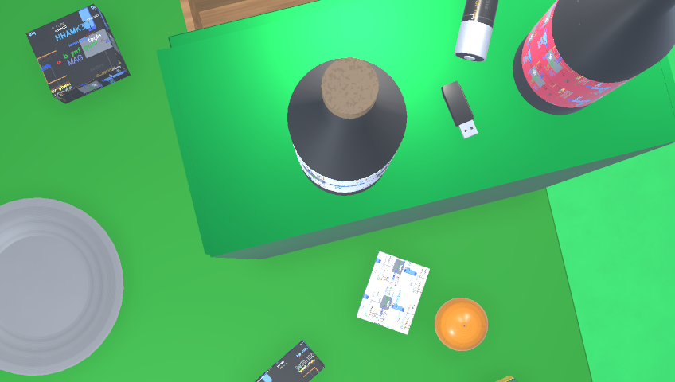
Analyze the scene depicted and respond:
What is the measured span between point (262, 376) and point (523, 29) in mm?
716

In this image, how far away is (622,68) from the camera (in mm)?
646

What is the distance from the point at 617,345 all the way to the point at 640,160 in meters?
0.403

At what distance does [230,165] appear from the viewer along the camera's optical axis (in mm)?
832

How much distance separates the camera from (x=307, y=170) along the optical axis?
2.397 feet

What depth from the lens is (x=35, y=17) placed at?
144.9 cm

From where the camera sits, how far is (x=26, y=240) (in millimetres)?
1423

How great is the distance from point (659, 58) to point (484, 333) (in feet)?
2.535

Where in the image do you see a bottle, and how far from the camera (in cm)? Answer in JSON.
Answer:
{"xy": [346, 124], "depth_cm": 57.2}

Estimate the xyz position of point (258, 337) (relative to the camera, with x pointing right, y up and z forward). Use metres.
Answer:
(-0.110, -0.203, 1.419)

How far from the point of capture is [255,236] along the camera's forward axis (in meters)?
0.828

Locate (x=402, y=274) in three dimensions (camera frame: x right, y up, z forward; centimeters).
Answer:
(8.9, -11.5, 140.4)

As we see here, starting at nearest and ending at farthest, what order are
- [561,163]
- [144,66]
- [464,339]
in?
[561,163]
[464,339]
[144,66]

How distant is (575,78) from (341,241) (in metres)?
0.761

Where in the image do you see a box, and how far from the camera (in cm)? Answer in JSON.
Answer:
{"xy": [392, 292], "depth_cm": 140.2}

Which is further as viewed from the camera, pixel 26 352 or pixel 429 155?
pixel 26 352

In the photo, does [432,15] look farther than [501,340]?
No

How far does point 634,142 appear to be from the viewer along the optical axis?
0.834 m

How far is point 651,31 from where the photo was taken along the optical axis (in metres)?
0.612
